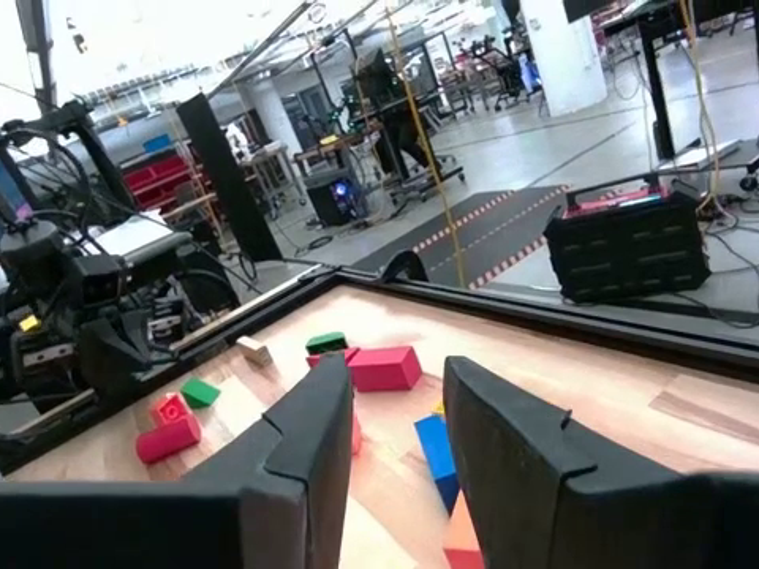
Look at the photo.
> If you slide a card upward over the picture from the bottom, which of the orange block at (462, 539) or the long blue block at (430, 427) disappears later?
The long blue block.
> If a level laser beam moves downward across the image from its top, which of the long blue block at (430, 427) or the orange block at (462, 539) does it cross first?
The long blue block.
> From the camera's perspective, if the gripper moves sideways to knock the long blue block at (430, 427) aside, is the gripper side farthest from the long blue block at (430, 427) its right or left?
Left.
